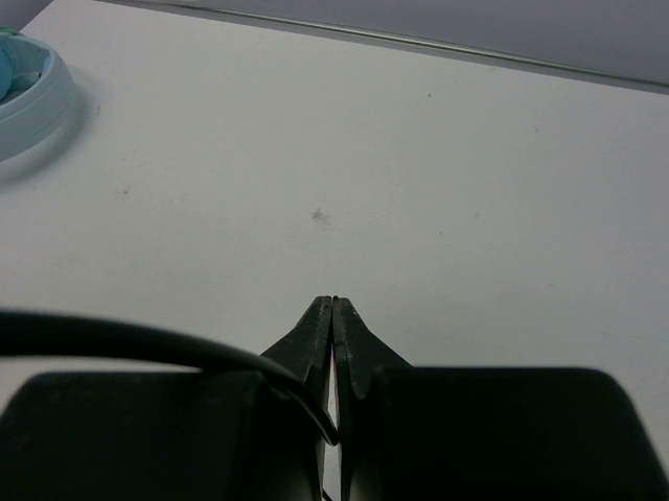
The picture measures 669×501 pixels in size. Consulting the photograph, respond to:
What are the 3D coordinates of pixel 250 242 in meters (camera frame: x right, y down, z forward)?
(-0.071, -0.005, 0.365)

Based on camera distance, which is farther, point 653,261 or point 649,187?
point 649,187

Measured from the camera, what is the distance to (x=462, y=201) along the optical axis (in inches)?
14.87

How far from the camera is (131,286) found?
1.138ft

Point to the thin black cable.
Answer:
(125, 336)

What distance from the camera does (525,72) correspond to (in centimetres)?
46.6

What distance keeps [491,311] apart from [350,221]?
5.52 inches

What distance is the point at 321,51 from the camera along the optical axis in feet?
1.64

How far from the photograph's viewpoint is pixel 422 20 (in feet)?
1.62

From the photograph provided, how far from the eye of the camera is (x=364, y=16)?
1.687 ft

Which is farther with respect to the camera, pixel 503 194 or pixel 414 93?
pixel 414 93

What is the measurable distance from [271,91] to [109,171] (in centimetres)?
19.3

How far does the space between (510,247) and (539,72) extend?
25.5cm

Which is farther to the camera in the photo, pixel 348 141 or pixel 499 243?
pixel 348 141

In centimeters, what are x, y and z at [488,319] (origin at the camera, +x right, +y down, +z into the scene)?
(12.3, 5.5, 32.0)

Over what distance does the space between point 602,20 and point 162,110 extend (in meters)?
0.49

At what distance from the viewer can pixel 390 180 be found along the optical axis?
1.293 ft

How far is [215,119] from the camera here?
1.463ft
